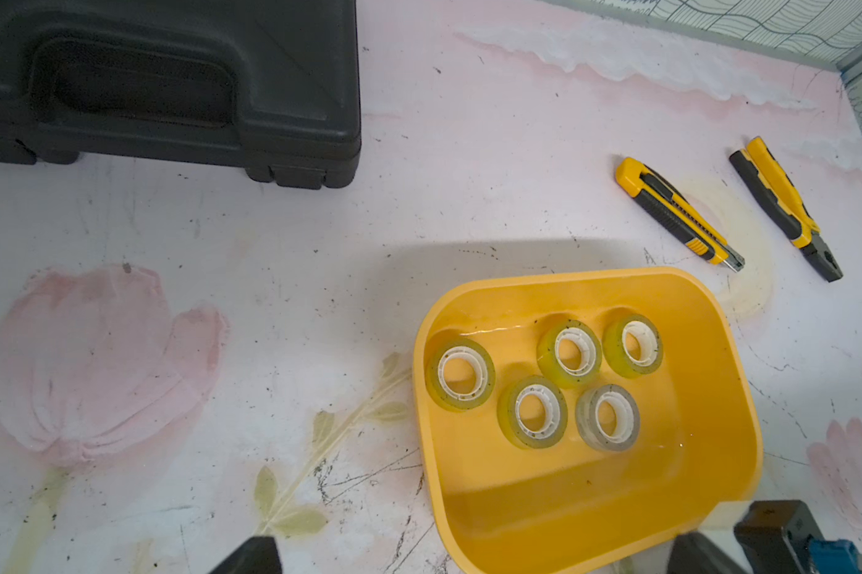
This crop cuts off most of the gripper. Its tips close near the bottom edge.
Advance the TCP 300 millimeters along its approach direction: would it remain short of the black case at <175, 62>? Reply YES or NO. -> NO
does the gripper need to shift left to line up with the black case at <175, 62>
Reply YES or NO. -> YES
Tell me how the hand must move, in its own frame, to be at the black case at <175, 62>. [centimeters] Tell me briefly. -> Shift 17.1 centimeters left, 10.6 centimeters up and 21.2 centimeters forward.
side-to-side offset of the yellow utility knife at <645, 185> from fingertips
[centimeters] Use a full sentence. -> Centering the tool tip on the yellow utility knife at <645, 185> calls for a sideways translation of 16.0 centimeters right.
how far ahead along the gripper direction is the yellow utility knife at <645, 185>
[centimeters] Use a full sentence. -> The fingertips would draw level with the yellow utility knife at <645, 185> after a forward move of 34.1 centimeters.
